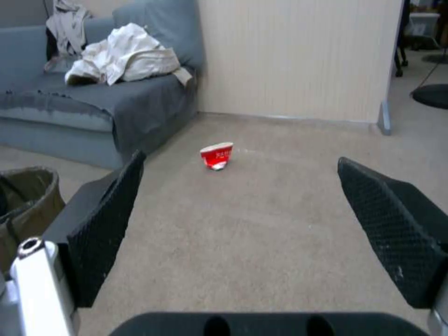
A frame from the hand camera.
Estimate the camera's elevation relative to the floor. 487 millimetres
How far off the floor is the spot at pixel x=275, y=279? 0 millimetres
